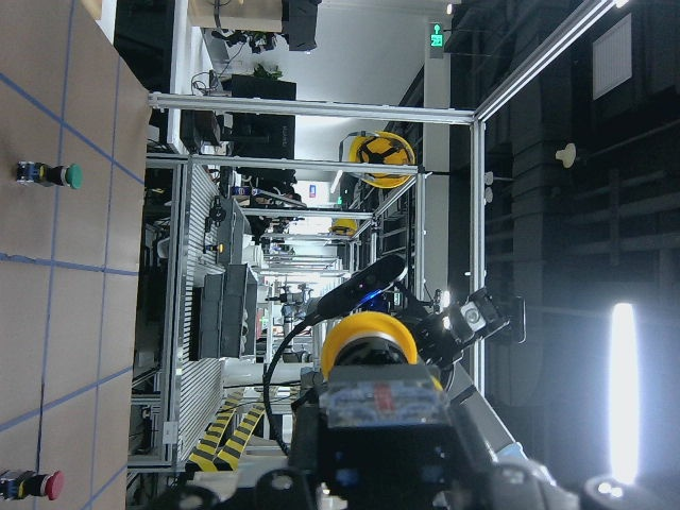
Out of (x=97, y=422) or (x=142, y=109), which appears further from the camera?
(x=142, y=109)

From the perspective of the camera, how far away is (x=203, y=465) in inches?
72.09

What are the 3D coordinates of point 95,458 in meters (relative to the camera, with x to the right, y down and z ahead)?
(-0.524, 0.427, 1.040)

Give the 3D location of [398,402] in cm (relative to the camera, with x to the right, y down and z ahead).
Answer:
(1.6, 4.2, 14.1)

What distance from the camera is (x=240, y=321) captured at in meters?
2.00

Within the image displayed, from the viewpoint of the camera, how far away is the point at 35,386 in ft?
2.58

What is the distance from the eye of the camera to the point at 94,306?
3.330 feet

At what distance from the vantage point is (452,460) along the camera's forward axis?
127 millimetres

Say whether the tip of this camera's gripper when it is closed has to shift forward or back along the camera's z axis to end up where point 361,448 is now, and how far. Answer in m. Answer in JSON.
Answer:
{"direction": "back", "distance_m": 0.030}

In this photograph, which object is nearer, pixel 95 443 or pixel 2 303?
pixel 2 303

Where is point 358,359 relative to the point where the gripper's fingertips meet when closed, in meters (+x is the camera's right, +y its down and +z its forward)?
(-0.007, -0.021, 0.013)

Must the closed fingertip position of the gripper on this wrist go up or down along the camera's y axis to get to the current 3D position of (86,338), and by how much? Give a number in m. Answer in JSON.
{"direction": "down", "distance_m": 0.104}

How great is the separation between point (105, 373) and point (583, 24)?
1.19 meters

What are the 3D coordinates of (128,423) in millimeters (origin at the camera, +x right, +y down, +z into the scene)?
(-547, 424, 1253)

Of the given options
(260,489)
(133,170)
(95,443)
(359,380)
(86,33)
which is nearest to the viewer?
(260,489)

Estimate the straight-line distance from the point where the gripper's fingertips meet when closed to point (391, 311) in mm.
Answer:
265

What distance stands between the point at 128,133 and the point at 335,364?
1.17m

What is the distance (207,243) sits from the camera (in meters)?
2.17

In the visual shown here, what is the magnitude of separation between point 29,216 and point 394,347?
76.4 cm

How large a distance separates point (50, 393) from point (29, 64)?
53.1cm

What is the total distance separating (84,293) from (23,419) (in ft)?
0.91

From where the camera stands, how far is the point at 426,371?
0.16m

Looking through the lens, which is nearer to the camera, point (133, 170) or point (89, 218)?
point (89, 218)

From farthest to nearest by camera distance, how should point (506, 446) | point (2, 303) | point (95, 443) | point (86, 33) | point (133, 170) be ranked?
1. point (133, 170)
2. point (95, 443)
3. point (86, 33)
4. point (2, 303)
5. point (506, 446)

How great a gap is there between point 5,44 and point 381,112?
2.972 ft

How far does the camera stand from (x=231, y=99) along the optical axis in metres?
1.32

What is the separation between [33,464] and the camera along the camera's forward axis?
786 millimetres
